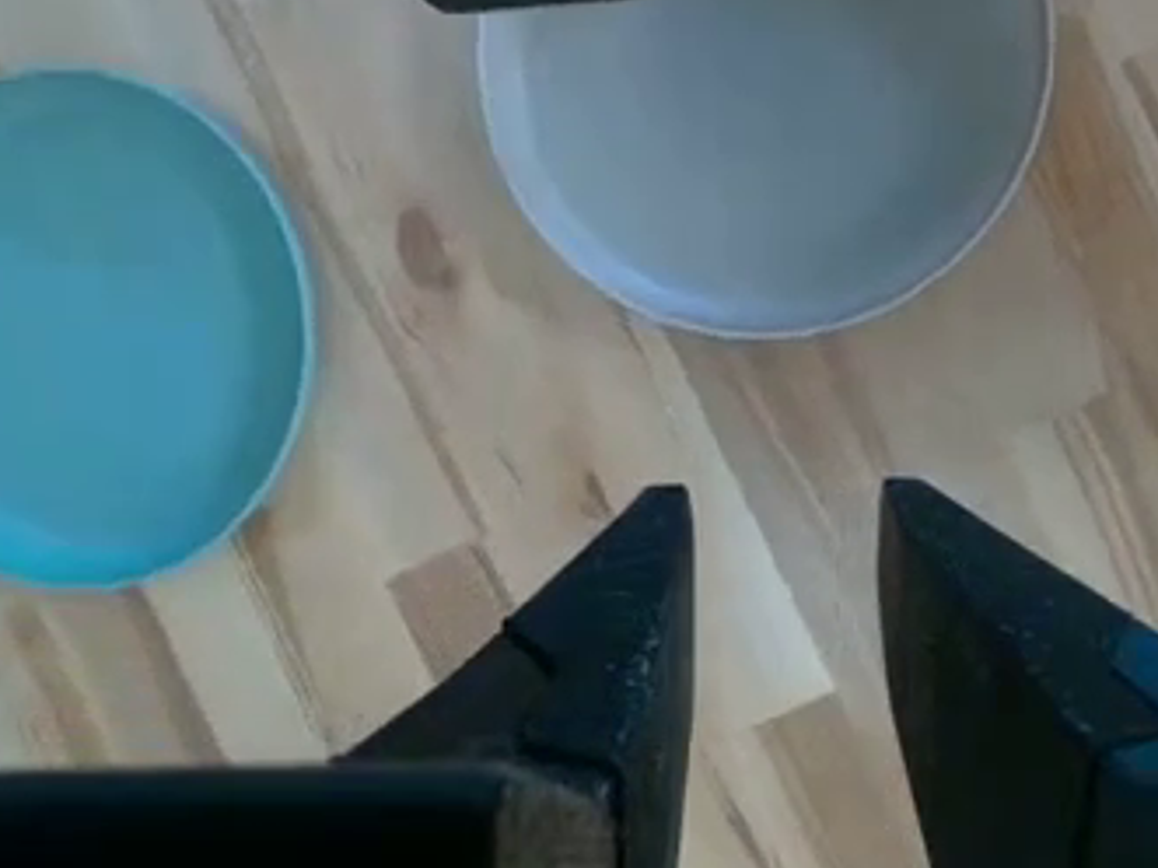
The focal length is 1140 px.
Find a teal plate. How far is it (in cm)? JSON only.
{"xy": [75, 281], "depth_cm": 41.9}
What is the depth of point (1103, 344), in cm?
38.0
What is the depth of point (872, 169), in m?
0.385
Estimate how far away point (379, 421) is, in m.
0.411
